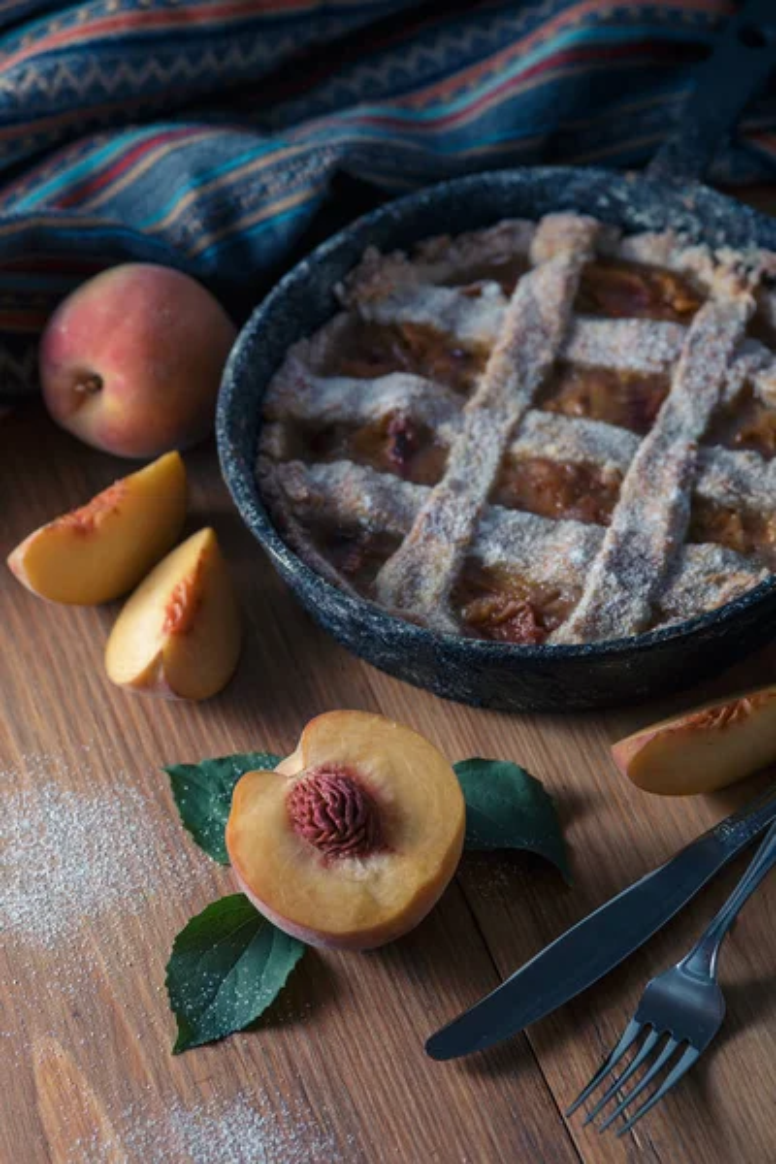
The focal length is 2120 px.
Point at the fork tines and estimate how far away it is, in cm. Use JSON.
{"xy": [631, 1071], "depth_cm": 61.8}
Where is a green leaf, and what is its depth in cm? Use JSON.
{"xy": [226, 970], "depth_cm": 64.8}
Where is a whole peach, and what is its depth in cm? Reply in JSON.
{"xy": [136, 359], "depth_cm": 74.8}
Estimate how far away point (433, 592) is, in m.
0.687
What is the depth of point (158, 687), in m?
0.699
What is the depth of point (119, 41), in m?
0.791
